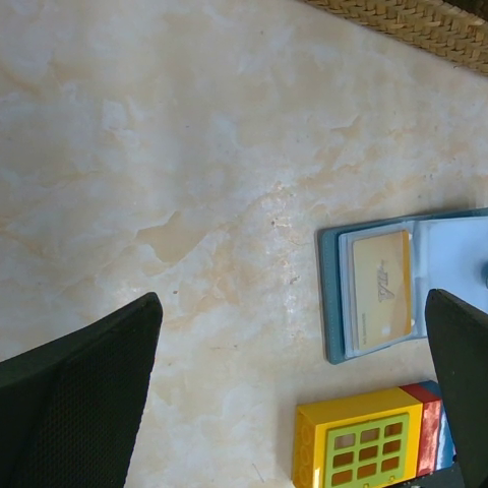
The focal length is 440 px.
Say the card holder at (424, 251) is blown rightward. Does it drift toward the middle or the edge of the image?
The edge
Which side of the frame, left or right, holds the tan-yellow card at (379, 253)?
Right
